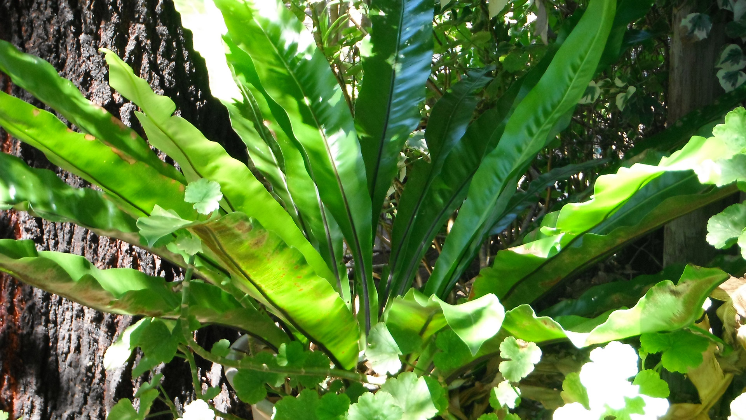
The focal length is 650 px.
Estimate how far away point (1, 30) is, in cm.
118.7
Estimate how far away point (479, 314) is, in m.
0.624
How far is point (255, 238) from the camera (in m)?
0.647
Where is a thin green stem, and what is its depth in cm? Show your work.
Pixel: (244, 362)
Endpoints: (180, 323), (367, 381)
Size in the image = √((367 − 180)² + (381 − 323)²) = 196 px
Real size ≈ 22.0 cm
Depth = focal length × real size ÷ size in the image = 650 × 22.0 ÷ 196 = 73.0 cm
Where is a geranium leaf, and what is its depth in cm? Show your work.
Pixel: (382, 350)
Endpoints: (375, 324), (389, 373)
Size in the image = √((389 − 375)² + (373 − 324)²) = 51 px
Real size ≈ 5.2 cm
Depth = focal length × real size ÷ size in the image = 650 × 5.2 ÷ 51 = 66.3 cm
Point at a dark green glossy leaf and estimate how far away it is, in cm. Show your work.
Pixel: (294, 167)
Endpoints: (227, 37), (350, 306)
Size in the image = √((350 − 227)² + (306 − 37)²) = 296 px
Real size ≈ 41.4 cm
Depth = focal length × real size ÷ size in the image = 650 × 41.4 ÷ 296 = 90.9 cm
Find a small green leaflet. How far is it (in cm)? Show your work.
Pixel: (676, 349)
Endpoints: (640, 342), (701, 353)
Size in the image = √((701 − 640)² + (353 − 342)²) = 62 px
Real size ≈ 6.0 cm
Depth = focal length × real size ÷ size in the image = 650 × 6.0 ÷ 62 = 62.9 cm
